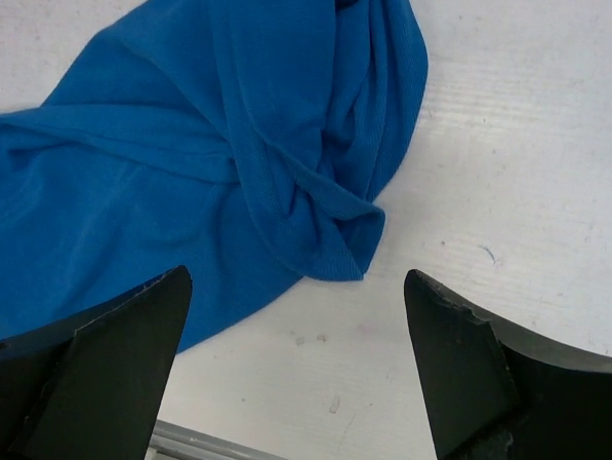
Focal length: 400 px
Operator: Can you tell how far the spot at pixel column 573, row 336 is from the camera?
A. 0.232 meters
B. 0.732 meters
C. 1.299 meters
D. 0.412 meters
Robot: A
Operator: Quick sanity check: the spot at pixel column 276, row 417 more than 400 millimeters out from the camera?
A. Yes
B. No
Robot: B
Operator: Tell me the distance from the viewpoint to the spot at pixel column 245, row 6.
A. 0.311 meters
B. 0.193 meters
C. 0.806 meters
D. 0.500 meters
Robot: B
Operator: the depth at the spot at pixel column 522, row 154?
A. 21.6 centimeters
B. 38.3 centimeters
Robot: A
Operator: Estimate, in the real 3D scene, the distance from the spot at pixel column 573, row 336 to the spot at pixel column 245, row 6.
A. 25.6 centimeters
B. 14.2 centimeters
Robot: A
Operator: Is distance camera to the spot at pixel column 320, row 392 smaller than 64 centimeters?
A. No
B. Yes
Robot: B
